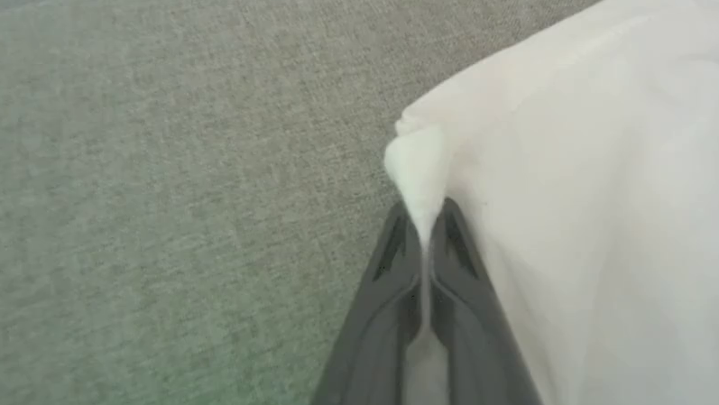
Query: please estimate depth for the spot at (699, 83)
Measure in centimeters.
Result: 11.9 centimeters.
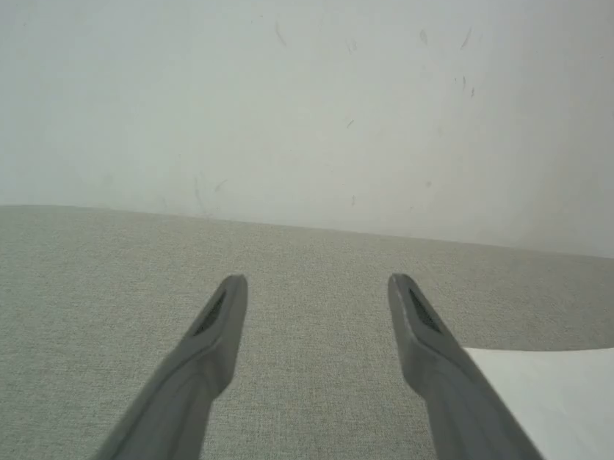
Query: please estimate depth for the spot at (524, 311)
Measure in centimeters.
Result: 35.1 centimeters.
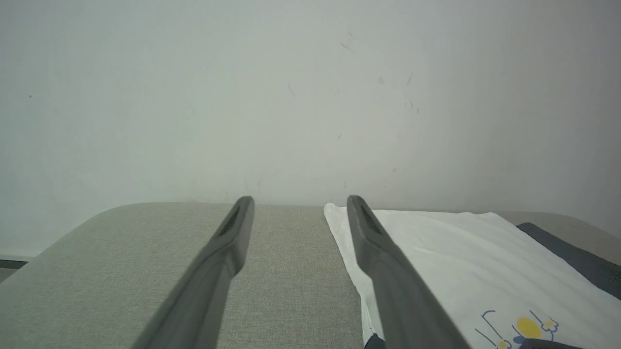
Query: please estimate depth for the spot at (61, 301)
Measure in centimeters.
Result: 26.3 centimeters.
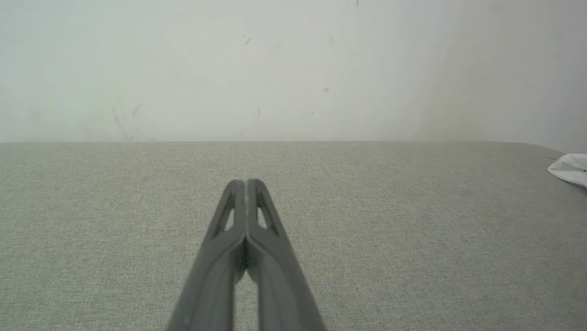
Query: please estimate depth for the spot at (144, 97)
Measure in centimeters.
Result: 53.8 centimeters.
